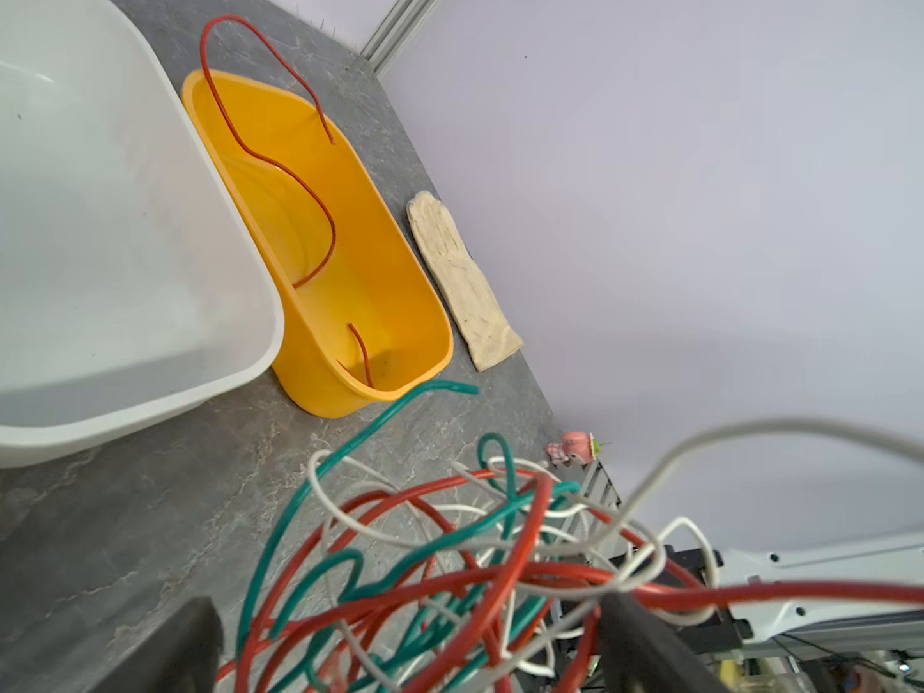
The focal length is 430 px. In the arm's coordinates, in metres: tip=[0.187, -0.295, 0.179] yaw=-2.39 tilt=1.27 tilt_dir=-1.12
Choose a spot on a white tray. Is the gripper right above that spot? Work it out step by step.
White tray: at (28, 273)
Going straight down, the gripper lands at: (396, 627)
Gap right in the image ~ -0.112 m
Gap up in the image ~ 0.159 m
Image right, in the arm's axes = (cos(yaw), sin(yaw)) = (cos(-2.39), sin(-2.39)) = (-0.731, -0.683)
Image up, in the arm's axes = (-sin(yaw), cos(yaw)) = (0.683, -0.731)
Move = gap right * image right + gap up * image up = -0.112 * (-0.731, -0.683) + 0.159 * (0.683, -0.731) = (0.190, -0.040) m
Target = tip + move = (0.187, -0.295) + (0.190, -0.040) = (0.377, -0.335) m
Length of the move = sqrt(0.190**2 + (-0.040)**2) = 0.194 m
Lined up (within 0.02 m)? 0.194 >= 0.02, so no
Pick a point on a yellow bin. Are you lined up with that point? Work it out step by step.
Yellow bin: at (373, 289)
Going straight down, the gripper lands at: (396, 627)
Gap right in the image ~ 0.097 m (as if seen from straight overhead; perspective puts the point's pixel left of the landing spot)
Gap up in the image ~ 0.299 m
Image right, in the arm's axes = (cos(yaw), sin(yaw)) = (cos(-2.39), sin(-2.39)) = (-0.731, -0.683)
Image up, in the arm's axes = (-sin(yaw), cos(yaw)) = (0.683, -0.731)
Move = gap right * image right + gap up * image up = 0.097 * (-0.731, -0.683) + 0.299 * (0.683, -0.731) = (0.133, -0.285) m
Target = tip + move = (0.187, -0.295) + (0.133, -0.285) = (0.320, -0.580) m
Length of the move = sqrt(0.133**2 + (-0.285)**2) = 0.315 m
Lined up (within 0.02 m)? 0.315 >= 0.02, so no
